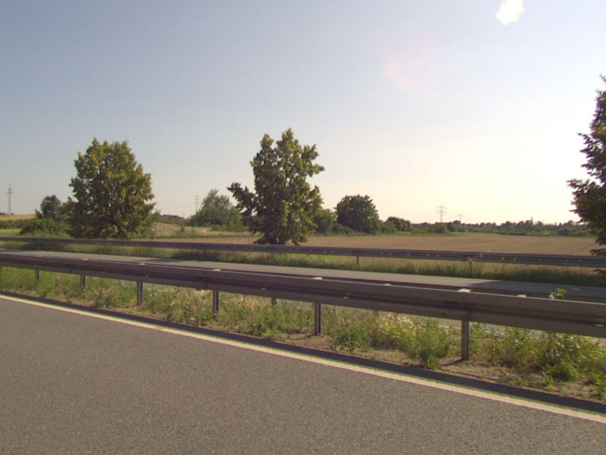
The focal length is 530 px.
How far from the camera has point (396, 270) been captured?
18031mm

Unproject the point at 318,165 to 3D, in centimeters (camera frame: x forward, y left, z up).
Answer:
(2675, -69, 300)

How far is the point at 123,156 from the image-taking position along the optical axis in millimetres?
35157

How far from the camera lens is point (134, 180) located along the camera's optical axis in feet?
114

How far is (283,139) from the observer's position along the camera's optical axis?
2688 cm

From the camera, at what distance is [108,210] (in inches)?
1400

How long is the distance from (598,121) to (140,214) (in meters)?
27.1

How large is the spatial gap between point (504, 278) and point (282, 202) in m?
11.4

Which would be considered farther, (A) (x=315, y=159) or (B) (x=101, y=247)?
(B) (x=101, y=247)

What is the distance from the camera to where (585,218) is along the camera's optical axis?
16936 mm

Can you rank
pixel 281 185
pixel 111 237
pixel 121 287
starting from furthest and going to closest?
1. pixel 111 237
2. pixel 281 185
3. pixel 121 287

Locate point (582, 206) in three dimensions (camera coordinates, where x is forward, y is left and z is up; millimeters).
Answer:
(18809, -9236, 712)

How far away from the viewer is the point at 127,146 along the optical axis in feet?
114

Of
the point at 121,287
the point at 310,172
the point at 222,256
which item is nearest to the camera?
the point at 121,287

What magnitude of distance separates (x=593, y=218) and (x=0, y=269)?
1856cm

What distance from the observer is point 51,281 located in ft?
38.3

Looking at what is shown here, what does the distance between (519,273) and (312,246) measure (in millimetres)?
7355

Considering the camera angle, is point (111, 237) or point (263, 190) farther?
point (111, 237)

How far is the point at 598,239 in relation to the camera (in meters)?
17.3

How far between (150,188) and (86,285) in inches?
1018

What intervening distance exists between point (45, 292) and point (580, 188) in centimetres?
1654

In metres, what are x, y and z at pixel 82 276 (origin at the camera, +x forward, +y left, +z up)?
(10.87, 4.65, -1.01)

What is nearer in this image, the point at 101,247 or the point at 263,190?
the point at 263,190
